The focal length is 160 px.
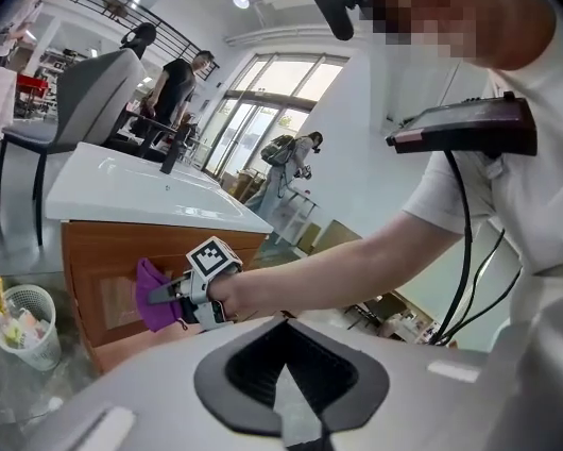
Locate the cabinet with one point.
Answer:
(92, 268)

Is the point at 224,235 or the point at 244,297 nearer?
the point at 244,297

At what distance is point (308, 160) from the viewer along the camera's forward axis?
2.972 m

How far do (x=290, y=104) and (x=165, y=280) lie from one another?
464.8 centimetres

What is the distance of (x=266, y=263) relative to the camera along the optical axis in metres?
1.781

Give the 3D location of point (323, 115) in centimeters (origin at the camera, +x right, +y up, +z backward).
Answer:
(83.4, 226.0, -290.4)

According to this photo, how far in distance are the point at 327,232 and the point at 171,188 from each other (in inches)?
99.70

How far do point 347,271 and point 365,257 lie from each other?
3.9cm

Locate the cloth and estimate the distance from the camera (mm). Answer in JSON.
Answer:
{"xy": [146, 308], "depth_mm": 235}

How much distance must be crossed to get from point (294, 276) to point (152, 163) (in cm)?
67.2

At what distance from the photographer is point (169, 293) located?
24.1 centimetres

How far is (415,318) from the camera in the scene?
1982 millimetres

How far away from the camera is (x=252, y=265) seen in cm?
156.1

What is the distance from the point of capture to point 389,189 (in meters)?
2.364

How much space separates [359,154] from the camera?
8.519ft

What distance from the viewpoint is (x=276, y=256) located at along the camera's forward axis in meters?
2.137

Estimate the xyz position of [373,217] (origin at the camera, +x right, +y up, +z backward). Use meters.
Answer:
(1.522, 0.152, -2.444)

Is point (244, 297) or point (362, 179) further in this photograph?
point (362, 179)

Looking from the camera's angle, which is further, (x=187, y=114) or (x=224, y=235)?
(x=187, y=114)
